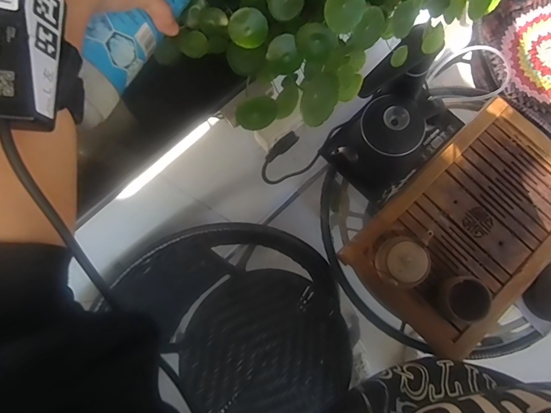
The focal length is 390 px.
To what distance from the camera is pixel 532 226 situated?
70.2 centimetres

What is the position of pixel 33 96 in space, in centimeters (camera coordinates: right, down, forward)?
(-10.5, -4.9, 18.5)

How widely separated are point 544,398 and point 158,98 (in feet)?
2.582

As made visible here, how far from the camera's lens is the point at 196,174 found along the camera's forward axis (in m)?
1.316

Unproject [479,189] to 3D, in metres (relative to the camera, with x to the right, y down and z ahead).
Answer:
(0.398, -0.034, 0.724)

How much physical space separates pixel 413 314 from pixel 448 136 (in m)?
0.360

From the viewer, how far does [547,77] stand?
3.325 feet

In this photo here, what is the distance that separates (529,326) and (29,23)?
2.911 ft

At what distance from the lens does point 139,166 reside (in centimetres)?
83.2

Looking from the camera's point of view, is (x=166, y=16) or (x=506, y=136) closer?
(x=166, y=16)

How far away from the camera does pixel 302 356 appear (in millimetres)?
958

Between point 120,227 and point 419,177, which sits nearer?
point 419,177

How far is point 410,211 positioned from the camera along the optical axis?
2.392 ft

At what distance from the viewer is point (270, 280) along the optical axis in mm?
1004

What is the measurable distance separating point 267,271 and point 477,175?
54.9 centimetres

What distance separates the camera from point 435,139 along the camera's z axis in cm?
76.4

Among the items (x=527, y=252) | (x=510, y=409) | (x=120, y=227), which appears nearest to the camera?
(x=510, y=409)

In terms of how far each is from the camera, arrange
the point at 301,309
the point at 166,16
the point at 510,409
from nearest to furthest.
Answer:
the point at 510,409
the point at 166,16
the point at 301,309

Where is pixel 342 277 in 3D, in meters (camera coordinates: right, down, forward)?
(0.133, 0.141, 0.766)

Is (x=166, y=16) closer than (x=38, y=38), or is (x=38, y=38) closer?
(x=38, y=38)

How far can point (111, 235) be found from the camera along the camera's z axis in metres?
1.145

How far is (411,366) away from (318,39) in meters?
0.315

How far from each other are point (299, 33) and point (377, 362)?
1.138 metres
